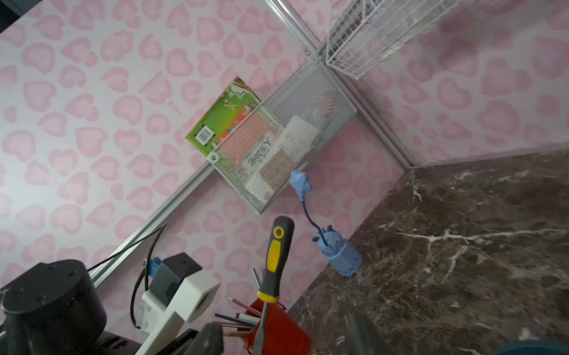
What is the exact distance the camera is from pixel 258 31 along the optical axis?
0.758 metres

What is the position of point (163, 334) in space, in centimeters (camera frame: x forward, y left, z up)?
(20.8, 9.5, -11.5)

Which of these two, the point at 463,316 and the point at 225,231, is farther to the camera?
the point at 225,231

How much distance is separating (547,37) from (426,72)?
0.660 ft

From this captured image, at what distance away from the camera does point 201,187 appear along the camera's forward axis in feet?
2.332

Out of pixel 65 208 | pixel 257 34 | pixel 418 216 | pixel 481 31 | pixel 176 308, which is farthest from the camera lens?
pixel 257 34

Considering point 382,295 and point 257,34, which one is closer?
point 382,295

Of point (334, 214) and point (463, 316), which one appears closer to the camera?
point (463, 316)

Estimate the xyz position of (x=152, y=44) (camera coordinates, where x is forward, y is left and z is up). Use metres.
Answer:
(0.698, 0.341, 0.321)

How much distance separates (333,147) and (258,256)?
0.356 m

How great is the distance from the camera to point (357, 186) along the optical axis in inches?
31.51

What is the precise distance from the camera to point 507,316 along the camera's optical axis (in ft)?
1.032

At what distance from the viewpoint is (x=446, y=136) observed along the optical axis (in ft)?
2.138

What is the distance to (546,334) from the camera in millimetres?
277

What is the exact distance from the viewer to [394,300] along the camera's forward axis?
0.459m

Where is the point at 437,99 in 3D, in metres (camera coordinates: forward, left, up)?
(0.603, -0.330, 0.156)

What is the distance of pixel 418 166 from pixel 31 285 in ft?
2.648

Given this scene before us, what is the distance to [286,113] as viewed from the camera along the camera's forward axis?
2.099ft

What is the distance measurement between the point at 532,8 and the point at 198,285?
53.0 centimetres

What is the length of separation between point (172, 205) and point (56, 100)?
0.367 metres

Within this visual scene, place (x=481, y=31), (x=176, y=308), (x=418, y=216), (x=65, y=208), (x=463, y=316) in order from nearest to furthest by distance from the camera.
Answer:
(x=176, y=308) < (x=463, y=316) < (x=481, y=31) < (x=418, y=216) < (x=65, y=208)

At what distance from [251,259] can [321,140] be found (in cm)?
34.9

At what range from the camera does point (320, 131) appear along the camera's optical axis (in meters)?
0.657
